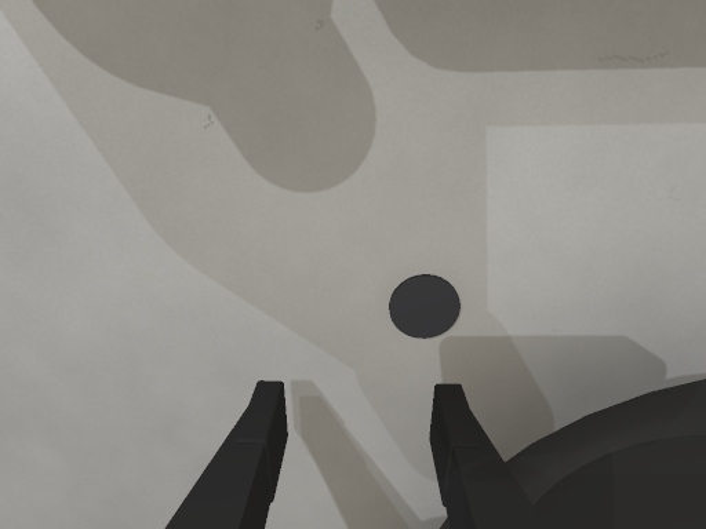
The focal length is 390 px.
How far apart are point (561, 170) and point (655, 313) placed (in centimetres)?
5.2

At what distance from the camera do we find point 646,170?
0.09m

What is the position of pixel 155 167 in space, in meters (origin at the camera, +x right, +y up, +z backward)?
(-0.050, 0.025, -0.098)

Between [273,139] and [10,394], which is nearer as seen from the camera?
[273,139]

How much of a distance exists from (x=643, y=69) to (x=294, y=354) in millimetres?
113

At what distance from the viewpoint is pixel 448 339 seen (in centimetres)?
11.5

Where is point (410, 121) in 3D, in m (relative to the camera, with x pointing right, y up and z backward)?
(0.014, 0.034, -0.092)

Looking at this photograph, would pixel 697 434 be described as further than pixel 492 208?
Yes

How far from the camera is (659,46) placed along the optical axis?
8.4 centimetres

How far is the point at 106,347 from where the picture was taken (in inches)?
4.72

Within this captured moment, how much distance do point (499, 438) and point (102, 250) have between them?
0.14 meters

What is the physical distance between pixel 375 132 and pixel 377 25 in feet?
0.07

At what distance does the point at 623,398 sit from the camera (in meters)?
0.12

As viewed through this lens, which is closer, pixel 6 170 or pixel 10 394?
pixel 6 170

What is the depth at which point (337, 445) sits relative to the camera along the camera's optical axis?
13.3cm

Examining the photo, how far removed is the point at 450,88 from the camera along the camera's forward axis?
3.49 inches

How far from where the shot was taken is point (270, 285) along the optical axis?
11.0 cm
